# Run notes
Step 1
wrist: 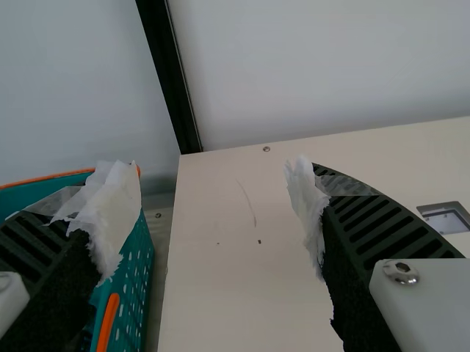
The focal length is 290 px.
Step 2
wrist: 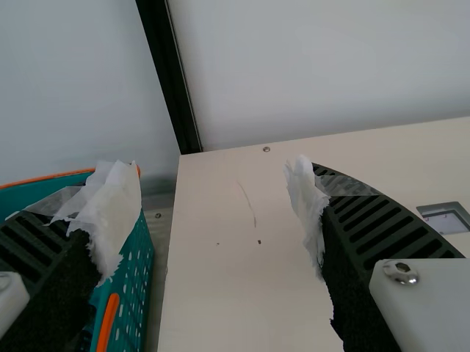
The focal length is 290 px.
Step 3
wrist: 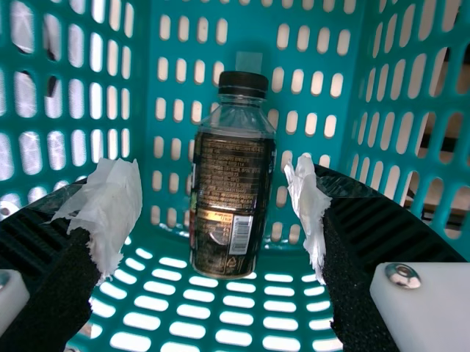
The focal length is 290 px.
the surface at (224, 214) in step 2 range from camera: 44.6 cm
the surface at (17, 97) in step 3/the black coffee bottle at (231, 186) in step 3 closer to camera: The surface at (17, 97) in step 3
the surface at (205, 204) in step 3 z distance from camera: 21.7 cm
